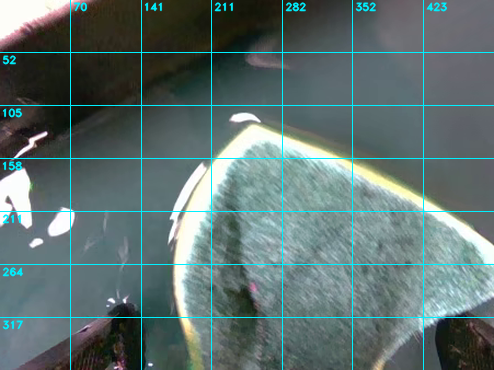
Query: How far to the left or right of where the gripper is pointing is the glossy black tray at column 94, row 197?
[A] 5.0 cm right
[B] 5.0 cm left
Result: B
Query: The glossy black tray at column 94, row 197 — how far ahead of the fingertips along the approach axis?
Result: 1.2 cm
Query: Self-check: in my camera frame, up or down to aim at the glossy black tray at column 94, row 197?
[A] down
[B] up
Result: B
